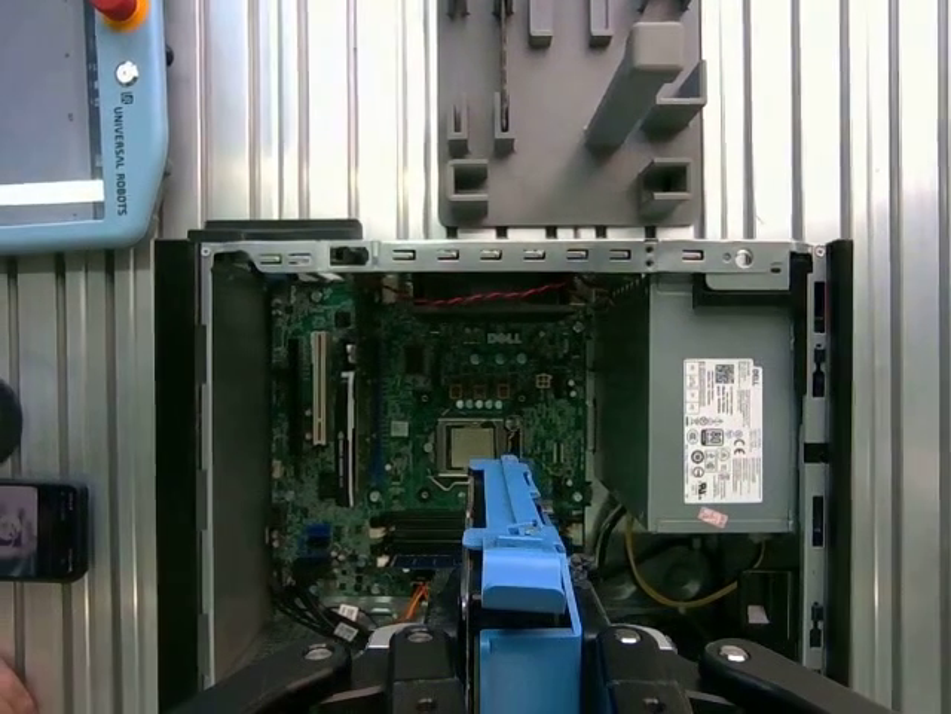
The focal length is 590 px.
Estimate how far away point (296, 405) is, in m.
0.450
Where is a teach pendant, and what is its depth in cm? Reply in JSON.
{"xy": [75, 134], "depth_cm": 44.0}
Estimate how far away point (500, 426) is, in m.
0.451
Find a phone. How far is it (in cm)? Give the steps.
Position in the image: (37, 527)
Edge pixels: (44, 482), (44, 580)
Span in the image = 580 - 482 = 98 px
Physical span ≈ 7.8 cm
Distance = focal length · physical span / span in the image = 590 · 7.8 / 98 = 47.0 cm
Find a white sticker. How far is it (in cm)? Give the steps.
Position in the image: (699, 424)
Edge pixels: (723, 360), (723, 503)
Span in the image = 503 - 360 = 143 px
Physical span ≈ 7.6 cm
Distance = focal length · physical span / span in the image = 590 · 7.6 / 143 = 31.4 cm
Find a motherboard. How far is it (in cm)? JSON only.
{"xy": [448, 387], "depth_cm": 45.3}
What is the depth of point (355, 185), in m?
0.469
